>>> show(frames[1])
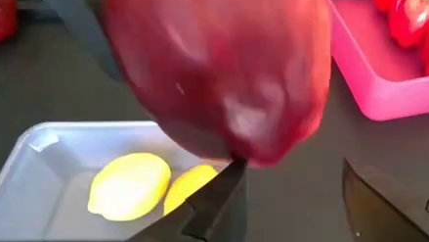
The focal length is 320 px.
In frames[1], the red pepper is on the right.
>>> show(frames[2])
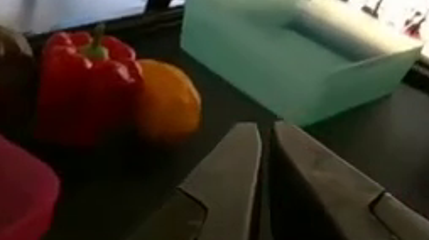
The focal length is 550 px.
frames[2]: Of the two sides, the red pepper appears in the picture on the left.
